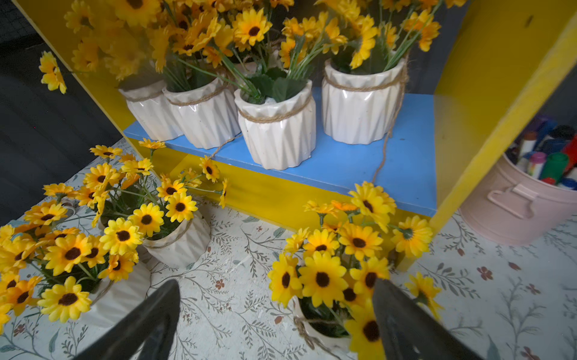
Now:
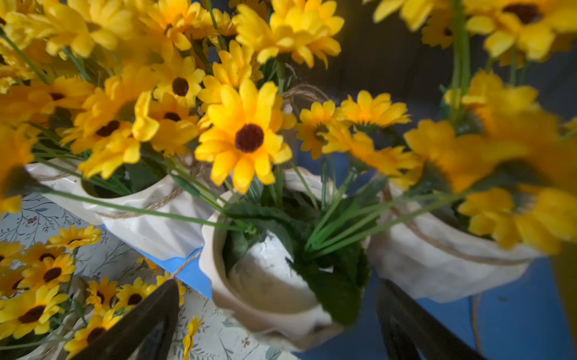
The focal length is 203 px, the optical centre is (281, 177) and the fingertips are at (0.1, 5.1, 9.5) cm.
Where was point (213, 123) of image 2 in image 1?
[240, 27]
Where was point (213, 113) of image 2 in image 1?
[240, 24]
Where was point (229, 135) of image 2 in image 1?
[246, 31]
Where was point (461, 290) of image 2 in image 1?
[367, 121]
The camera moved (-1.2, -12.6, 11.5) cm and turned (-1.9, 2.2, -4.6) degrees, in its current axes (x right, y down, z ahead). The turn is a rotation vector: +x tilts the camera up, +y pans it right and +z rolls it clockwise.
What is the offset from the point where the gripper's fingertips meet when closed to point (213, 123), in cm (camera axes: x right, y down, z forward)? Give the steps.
In image 1: (240, 27)
Lens distortion: small, but non-square pixels can throw off triangulation
Depth by eye ≈ 7.8 cm
Right of the camera ≈ -2.6 cm
Down from the camera ≈ -1.9 cm
Offset = (right, down, depth) − fingertips = (-2.6, -1.9, 7.8) − (0.1, 5.1, 9.5) = (-2.7, -7.0, -1.7) cm
Between the fingers? no
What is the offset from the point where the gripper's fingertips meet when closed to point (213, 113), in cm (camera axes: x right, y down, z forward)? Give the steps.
In image 1: (240, 24)
Lens distortion: small, but non-square pixels can throw off triangulation
Depth by eye ≈ 7.7 cm
Right of the camera ≈ -2.5 cm
Down from the camera ≈ -2.2 cm
Offset = (right, down, depth) − fingertips = (-2.5, -2.2, 7.7) − (0.1, 5.1, 9.5) = (-2.6, -7.3, -1.8) cm
Between the fingers? no
